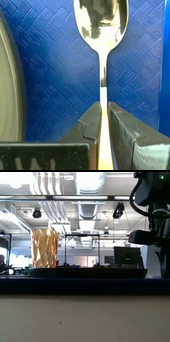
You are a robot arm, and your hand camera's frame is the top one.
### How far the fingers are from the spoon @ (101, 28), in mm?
57 mm

